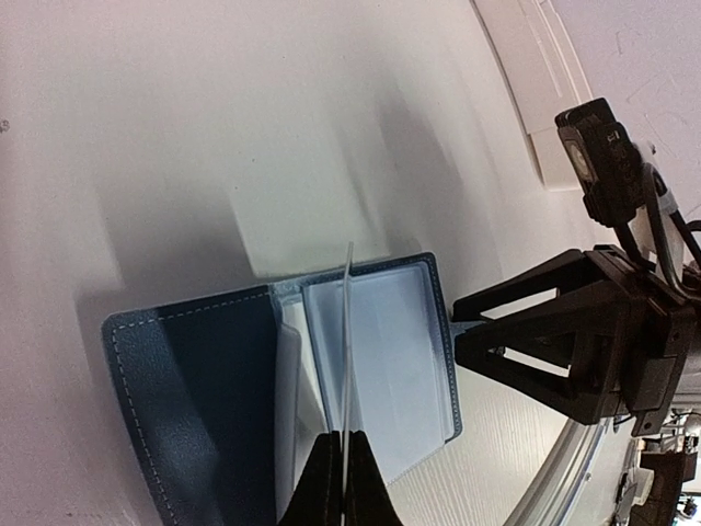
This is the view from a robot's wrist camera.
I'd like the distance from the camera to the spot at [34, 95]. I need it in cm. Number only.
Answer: 8.9
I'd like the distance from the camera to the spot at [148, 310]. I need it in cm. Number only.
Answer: 10.6
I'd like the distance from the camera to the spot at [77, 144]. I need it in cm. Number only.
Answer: 9.9
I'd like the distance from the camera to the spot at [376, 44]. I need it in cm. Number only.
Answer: 19.6
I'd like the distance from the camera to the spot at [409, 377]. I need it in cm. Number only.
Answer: 16.3
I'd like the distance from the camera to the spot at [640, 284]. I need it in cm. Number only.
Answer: 12.6
